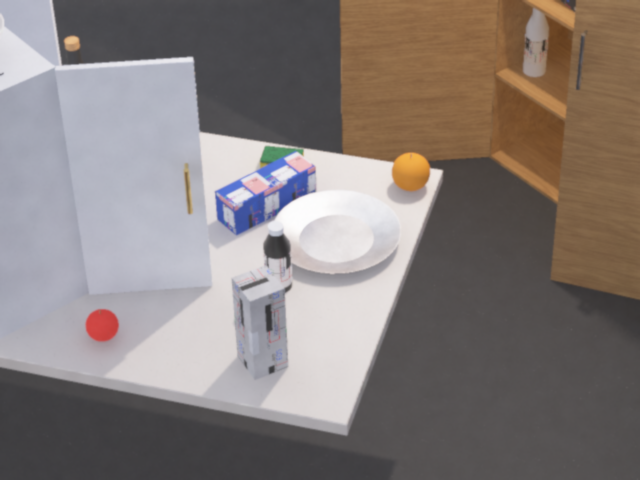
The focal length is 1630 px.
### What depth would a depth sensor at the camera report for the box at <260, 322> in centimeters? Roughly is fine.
Maybe 294 cm.

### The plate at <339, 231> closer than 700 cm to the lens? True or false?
true

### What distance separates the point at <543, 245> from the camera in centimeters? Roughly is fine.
Looks like 432 cm.

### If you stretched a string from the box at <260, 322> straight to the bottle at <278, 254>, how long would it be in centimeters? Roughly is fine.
23 cm or so.

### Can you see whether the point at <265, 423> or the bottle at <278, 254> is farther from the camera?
the point at <265, 423>

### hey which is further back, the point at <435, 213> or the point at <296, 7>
the point at <296, 7>

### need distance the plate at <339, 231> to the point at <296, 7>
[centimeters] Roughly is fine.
It comes to 205 cm.

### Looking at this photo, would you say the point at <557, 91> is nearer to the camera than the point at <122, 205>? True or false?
false

